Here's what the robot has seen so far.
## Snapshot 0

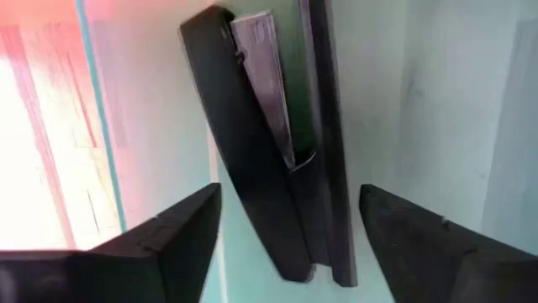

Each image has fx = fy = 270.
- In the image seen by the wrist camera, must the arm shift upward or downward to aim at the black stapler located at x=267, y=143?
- Up
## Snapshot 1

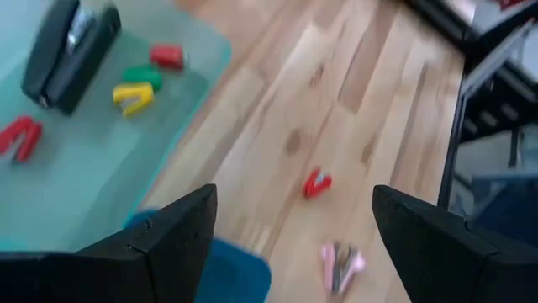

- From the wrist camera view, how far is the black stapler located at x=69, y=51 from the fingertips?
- 283 millimetres
